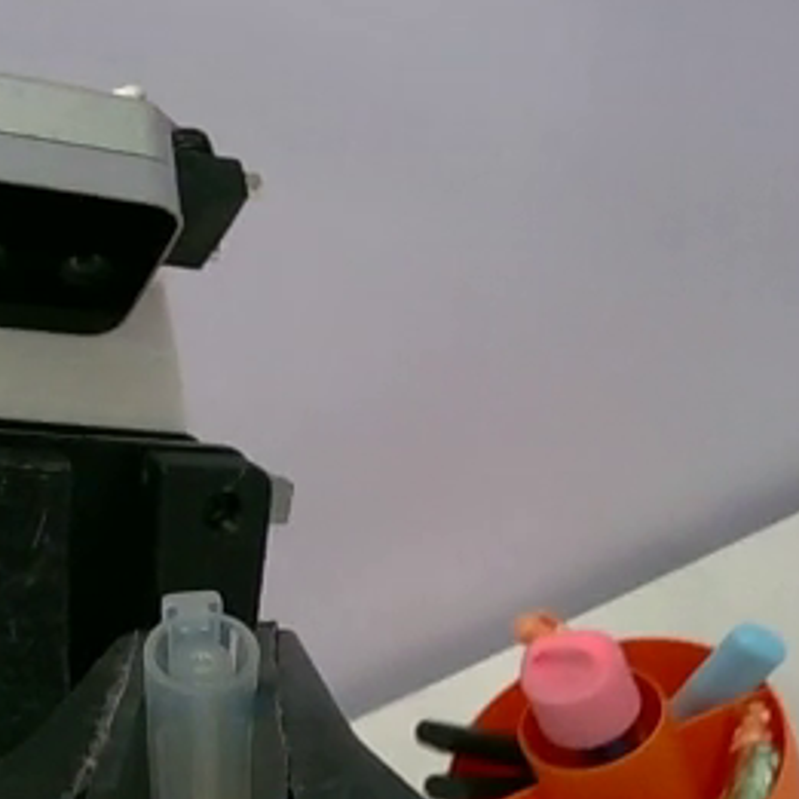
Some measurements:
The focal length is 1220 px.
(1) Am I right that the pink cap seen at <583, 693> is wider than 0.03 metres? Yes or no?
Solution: Yes
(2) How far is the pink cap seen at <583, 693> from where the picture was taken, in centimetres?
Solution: It's roughly 47.4 centimetres from the lens.
